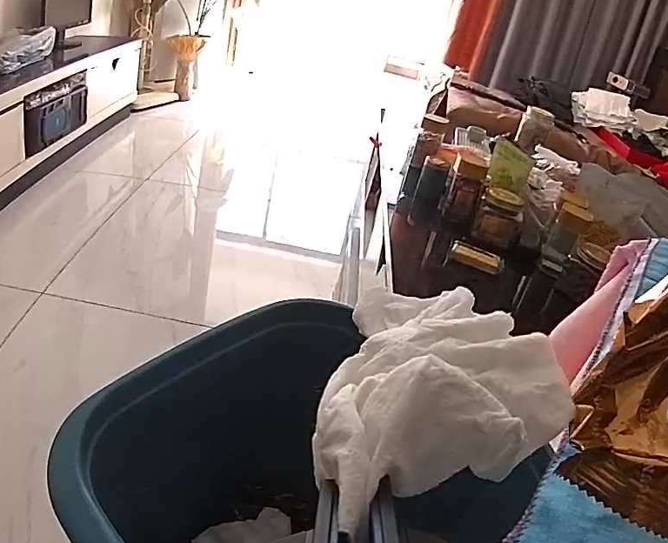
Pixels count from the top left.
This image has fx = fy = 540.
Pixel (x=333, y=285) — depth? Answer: ~158.6 centimetres
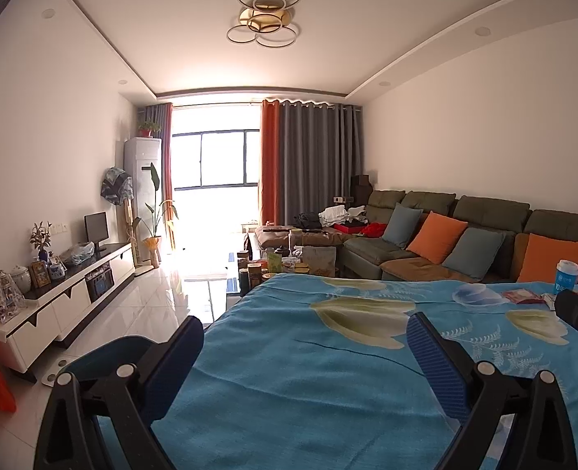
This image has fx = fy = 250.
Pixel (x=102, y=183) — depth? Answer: ~228.9 centimetres
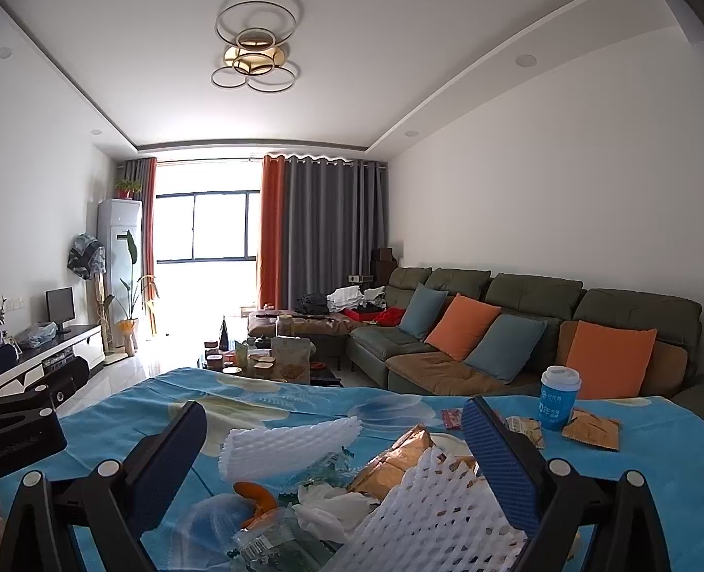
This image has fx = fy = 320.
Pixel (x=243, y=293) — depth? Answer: ~388.3 centimetres
